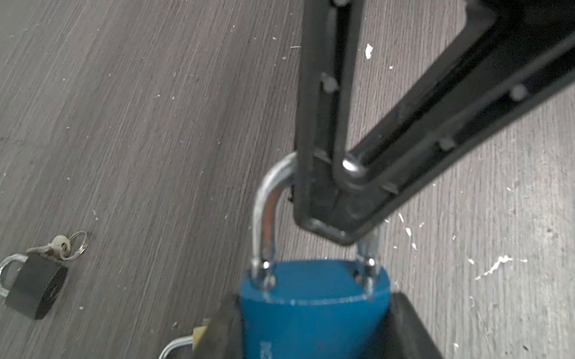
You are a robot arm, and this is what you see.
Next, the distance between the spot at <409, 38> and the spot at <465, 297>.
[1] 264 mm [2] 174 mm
2
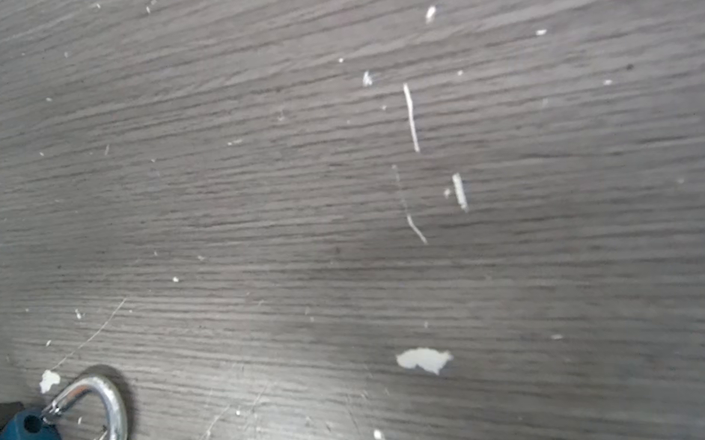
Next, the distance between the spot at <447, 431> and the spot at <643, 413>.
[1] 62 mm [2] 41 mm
2
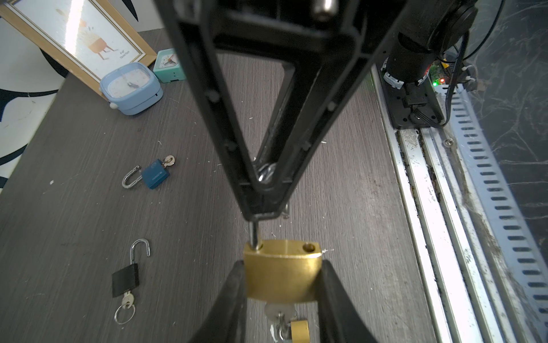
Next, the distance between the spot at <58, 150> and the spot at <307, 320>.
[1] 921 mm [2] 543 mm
2
